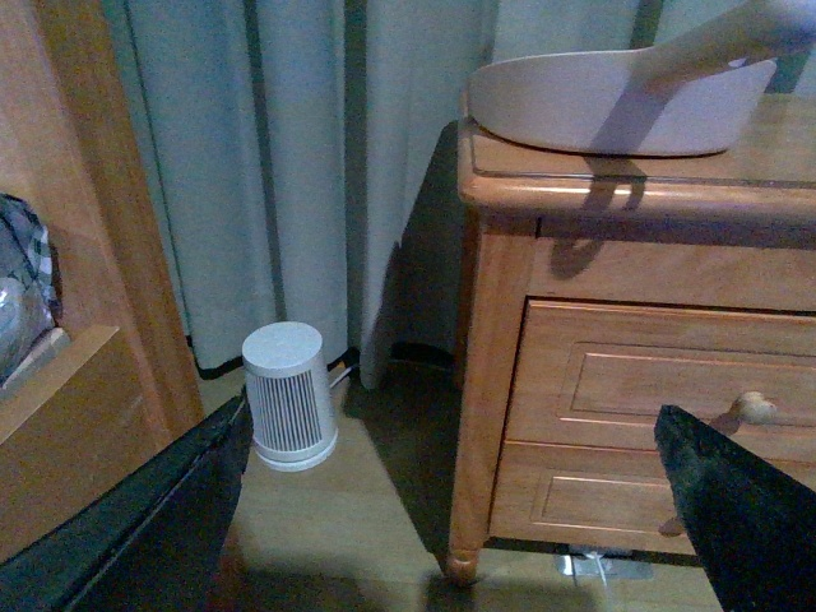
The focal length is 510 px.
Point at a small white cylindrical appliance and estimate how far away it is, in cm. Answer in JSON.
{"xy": [290, 395], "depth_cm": 71.3}
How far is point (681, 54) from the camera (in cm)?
27.6
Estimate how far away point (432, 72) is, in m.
0.659
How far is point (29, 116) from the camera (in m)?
0.268
